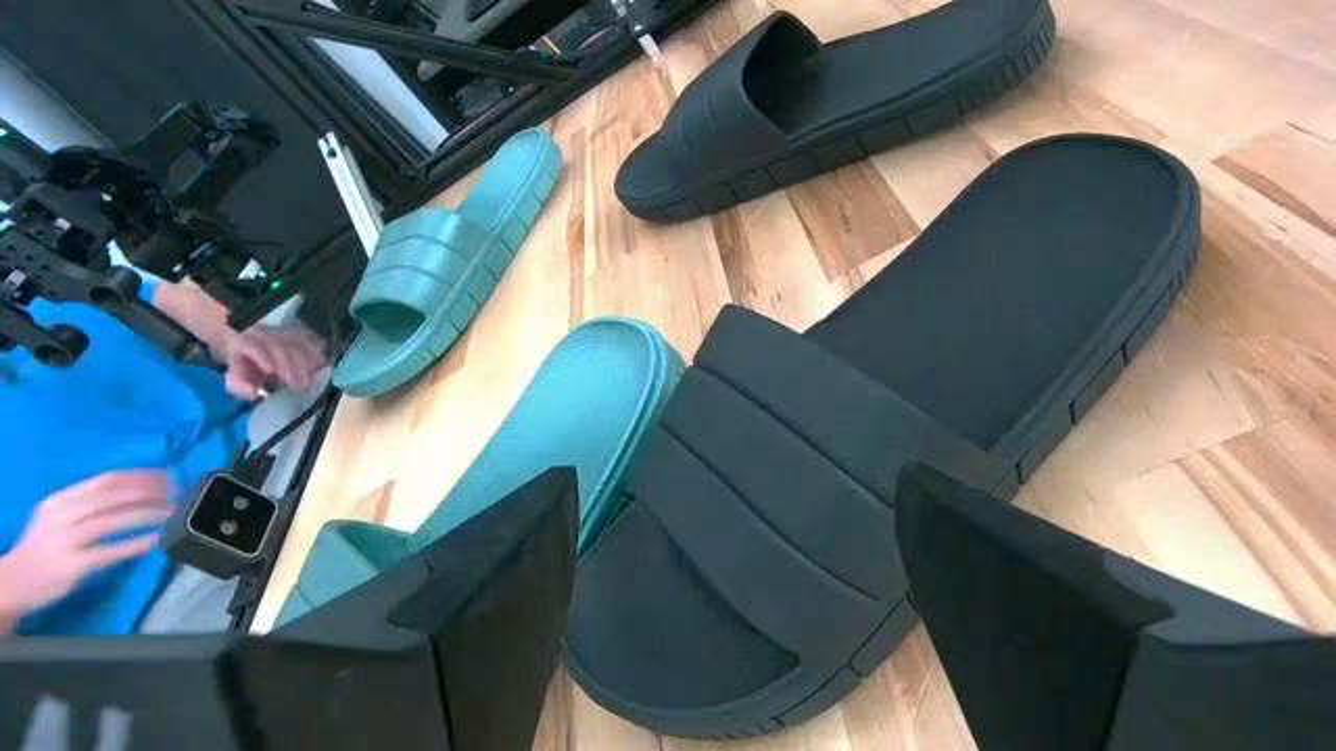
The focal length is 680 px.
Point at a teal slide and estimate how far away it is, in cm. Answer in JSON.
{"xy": [447, 249], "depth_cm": 45.2}
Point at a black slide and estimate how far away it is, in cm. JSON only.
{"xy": [744, 612], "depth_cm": 17.0}
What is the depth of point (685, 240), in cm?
38.5
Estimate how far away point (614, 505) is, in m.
0.251
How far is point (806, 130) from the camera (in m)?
0.335
